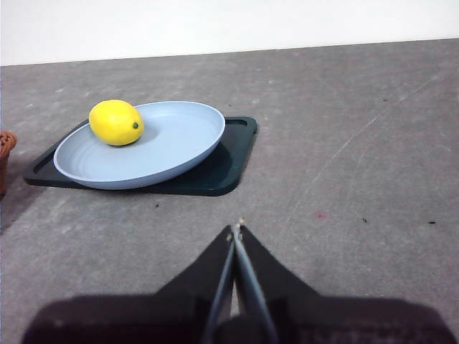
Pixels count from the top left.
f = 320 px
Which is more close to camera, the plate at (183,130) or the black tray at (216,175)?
The black tray, it seems.
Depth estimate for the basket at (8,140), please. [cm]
34.7 cm or so.
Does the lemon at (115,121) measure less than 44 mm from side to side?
No
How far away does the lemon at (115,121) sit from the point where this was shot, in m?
About 0.384 m.
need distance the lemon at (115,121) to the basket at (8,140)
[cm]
approx 11.0 cm
